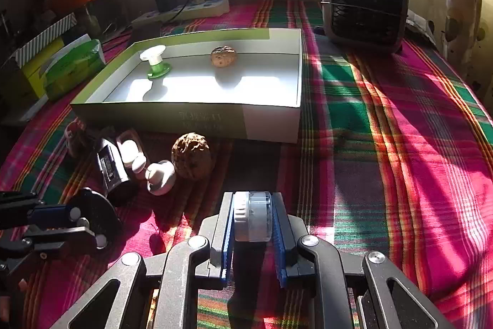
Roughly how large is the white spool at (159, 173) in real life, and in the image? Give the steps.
Actual size ≈ 2.2 cm
Endpoints: (157, 162), (165, 194)
Size in pixels = √((165 - 157)² + (194 - 162)²) = 33 px
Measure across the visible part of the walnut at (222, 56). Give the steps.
Actual size ≈ 2.9 cm
Endpoints: (210, 58), (236, 55)
Size in pixels = √((236 - 210)² + (58 - 55)²) = 26 px
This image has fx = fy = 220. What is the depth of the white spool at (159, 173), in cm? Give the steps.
Distance from the camera = focal length · actual size / size in pixels = 220 · 2.2 / 33 = 14.7 cm
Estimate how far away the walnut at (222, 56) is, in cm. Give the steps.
Distance from the camera = focal length · actual size / size in pixels = 220 · 2.9 / 26 = 24.5 cm
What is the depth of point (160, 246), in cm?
12.0
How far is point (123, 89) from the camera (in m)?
0.249
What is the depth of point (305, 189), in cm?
13.9
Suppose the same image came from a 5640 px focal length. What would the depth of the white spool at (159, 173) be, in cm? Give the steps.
Distance from the camera = focal length · actual size / size in pixels = 5640 · 2.2 / 33 = 376.0 cm
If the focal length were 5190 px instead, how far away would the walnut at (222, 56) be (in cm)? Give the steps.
Distance from the camera = focal length · actual size / size in pixels = 5190 · 2.9 / 26 = 578.9 cm
